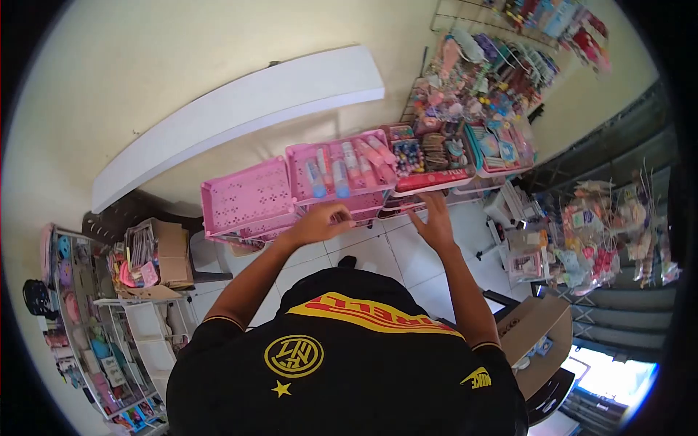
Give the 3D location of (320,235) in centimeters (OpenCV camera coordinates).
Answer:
(-4.9, 4.8, 47.3)

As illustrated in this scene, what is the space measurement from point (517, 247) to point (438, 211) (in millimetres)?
696

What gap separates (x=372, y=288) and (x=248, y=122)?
611mm

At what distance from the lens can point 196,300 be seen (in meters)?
1.31

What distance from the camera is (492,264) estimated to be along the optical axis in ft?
4.32

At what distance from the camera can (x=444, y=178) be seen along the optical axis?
79.6cm

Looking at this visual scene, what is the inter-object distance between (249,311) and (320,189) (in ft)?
1.17

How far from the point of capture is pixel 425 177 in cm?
79.1

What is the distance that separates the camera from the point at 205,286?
4.566 feet

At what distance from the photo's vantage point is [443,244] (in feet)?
1.57

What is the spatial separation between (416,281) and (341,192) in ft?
3.36

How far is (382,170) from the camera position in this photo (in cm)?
59.8

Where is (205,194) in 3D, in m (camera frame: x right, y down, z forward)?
(-0.449, -0.061, 0.626)

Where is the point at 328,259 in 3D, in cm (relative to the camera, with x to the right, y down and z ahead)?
(-9.8, 28.8, 137.0)

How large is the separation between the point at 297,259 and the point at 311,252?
10.1cm

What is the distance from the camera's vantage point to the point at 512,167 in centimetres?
77.1

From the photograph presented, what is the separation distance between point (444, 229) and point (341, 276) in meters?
0.35

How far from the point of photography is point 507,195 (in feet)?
3.85
